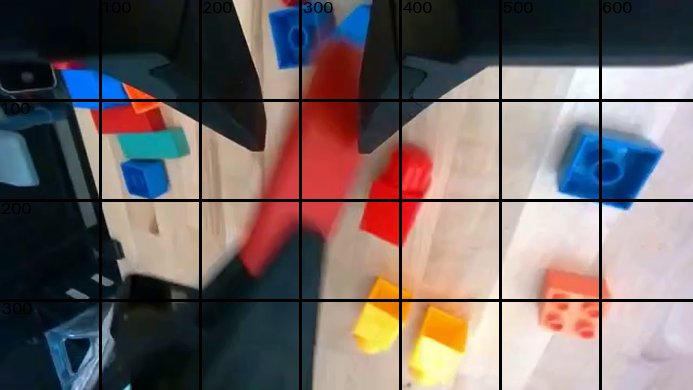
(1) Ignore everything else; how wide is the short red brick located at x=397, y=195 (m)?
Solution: ~0.031m.
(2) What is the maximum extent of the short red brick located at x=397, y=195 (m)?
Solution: ~0.062m.
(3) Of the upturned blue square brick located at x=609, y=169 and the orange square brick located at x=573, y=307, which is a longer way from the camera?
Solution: The orange square brick.
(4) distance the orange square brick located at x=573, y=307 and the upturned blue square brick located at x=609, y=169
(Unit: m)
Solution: ~0.084m.
